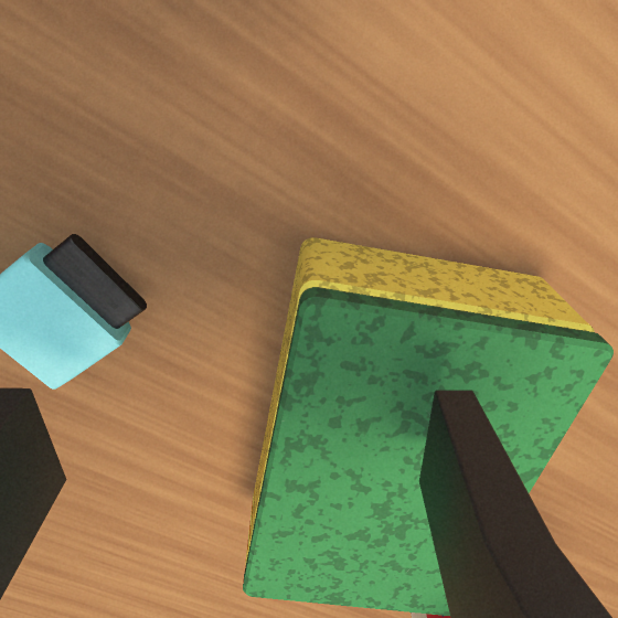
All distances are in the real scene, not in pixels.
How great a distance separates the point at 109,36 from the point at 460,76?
0.07 metres

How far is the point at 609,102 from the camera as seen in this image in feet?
0.33

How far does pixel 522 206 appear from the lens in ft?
0.36

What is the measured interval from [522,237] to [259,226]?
6.4 centimetres

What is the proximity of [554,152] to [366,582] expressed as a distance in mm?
118

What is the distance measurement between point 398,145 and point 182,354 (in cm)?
7.8

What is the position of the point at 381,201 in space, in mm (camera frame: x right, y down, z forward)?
(17, -25, 110)

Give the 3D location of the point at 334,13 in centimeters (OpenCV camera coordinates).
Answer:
(0.5, -5.7, 9.2)

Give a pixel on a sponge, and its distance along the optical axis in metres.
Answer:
(379, 411), 0.098 metres

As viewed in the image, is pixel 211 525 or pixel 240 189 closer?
pixel 240 189

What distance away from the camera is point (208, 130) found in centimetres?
10.2

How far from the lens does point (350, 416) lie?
0.325 feet

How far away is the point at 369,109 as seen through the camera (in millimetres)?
100

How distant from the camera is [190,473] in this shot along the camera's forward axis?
154 millimetres

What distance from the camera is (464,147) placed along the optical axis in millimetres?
104

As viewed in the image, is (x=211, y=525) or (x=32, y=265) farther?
(x=211, y=525)

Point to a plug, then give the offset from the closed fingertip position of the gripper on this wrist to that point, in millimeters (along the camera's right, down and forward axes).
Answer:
[64, 310], offset (-45, -24, 24)

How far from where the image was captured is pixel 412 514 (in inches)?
4.52

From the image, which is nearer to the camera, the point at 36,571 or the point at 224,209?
the point at 224,209
